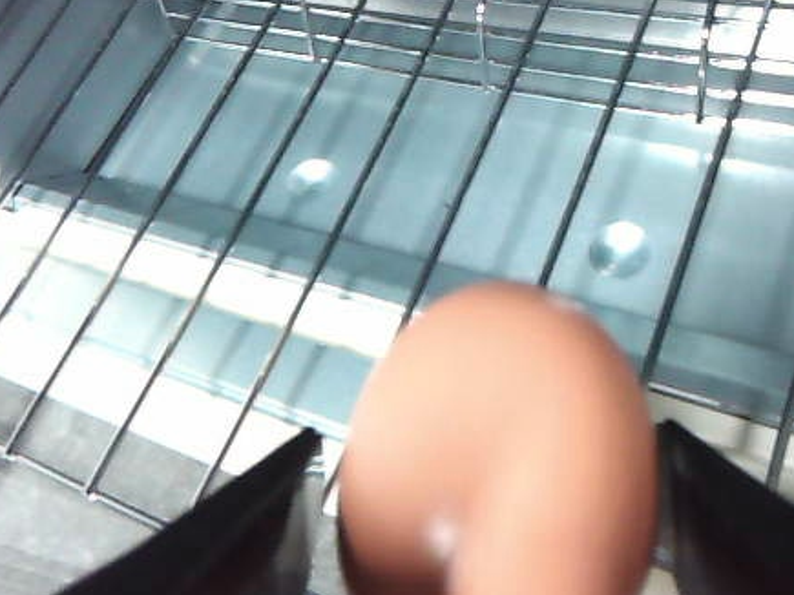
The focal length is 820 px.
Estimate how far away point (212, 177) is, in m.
0.278
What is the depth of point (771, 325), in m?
0.202
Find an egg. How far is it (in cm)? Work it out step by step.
Location: (499, 469)
Opposite edges: (340, 488), (656, 488)
Apparent size = 656 - 340 = 316 px
Physical size ~ 4.0 cm
Distance = focal length * physical size / apparent size = 820 * 4.0 / 316 = 10.4 cm
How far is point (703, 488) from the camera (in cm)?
9.9
